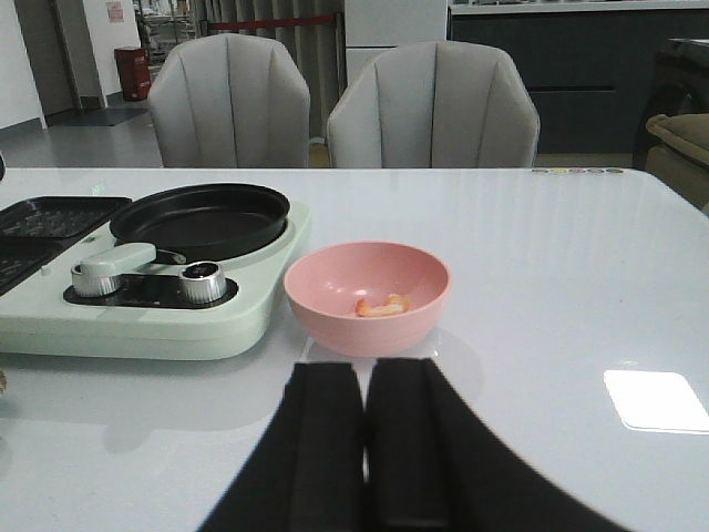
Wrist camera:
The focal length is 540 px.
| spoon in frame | NO. |
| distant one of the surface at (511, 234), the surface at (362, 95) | The surface at (362, 95). |
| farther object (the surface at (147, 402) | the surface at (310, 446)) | The surface at (147, 402). |
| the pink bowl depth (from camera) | 0.48 meters. |
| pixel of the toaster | Not visible. |
